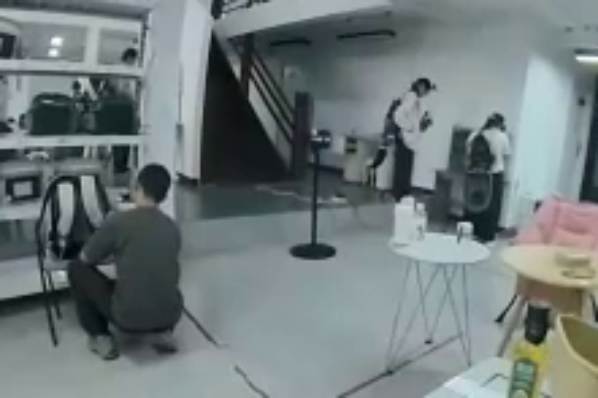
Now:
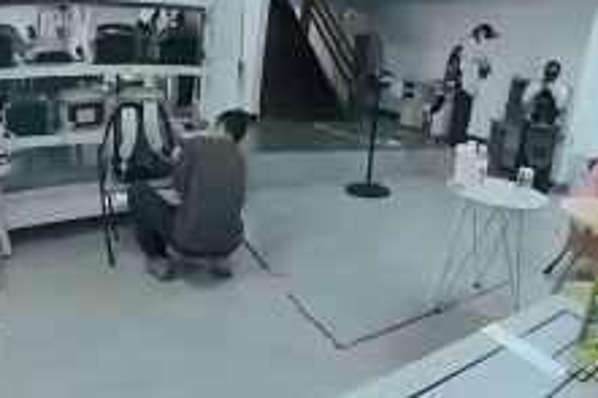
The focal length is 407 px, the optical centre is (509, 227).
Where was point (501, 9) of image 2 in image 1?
[437, 61]
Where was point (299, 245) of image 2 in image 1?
[245, 312]
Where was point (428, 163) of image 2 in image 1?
[374, 219]
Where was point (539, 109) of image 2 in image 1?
[477, 156]
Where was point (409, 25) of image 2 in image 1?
[348, 81]
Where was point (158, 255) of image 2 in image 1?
[100, 333]
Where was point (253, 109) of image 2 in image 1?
[193, 173]
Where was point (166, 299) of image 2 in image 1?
[111, 377]
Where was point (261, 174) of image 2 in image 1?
[204, 241]
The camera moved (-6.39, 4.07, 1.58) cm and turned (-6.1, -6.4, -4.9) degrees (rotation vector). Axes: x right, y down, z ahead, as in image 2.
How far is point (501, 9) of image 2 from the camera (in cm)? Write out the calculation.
Match in image 1: (437, 61)
Lens distortion: too large to triangulate
Depth by eye ≈ 476.9 cm
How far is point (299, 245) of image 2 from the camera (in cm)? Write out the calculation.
Match in image 1: (245, 312)
Lens distortion: too large to triangulate
Depth by eye ≈ 244.7 cm
